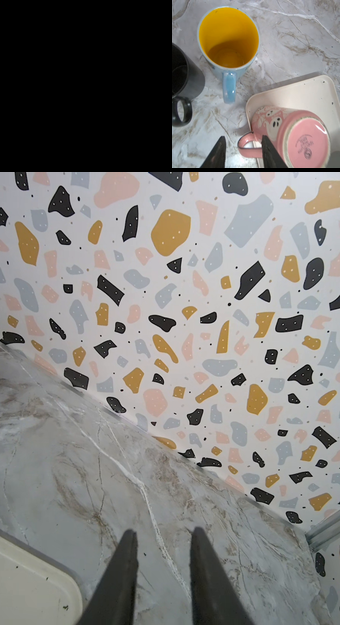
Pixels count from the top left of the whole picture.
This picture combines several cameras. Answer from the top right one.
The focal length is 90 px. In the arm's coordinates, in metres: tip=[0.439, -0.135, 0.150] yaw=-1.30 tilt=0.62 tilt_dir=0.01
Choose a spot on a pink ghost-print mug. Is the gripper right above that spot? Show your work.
Pink ghost-print mug: at (294, 130)
Spot straight below the gripper: (233, 118)
Gap right in the image: about 0.071 m
Gap up in the image: about 0.002 m
Image right, in the arm's axes = (cos(yaw), sin(yaw)) = (cos(-1.30), sin(-1.30)) = (0.267, -0.964)
Image up, in the arm's axes = (-sin(yaw), cos(yaw)) = (0.964, 0.267)
Move = gap right * image right + gap up * image up = 0.071 * (0.267, -0.964) + 0.002 * (0.964, 0.267) = (0.021, -0.068) m
New position = tip + move = (0.439, -0.135) + (0.021, -0.068) = (0.460, -0.203) m
Length of the move = sqrt(0.021^2 + (-0.068)^2) = 0.071 m
Lined up (within 0.02 m)? 0.071 >= 0.02, so no
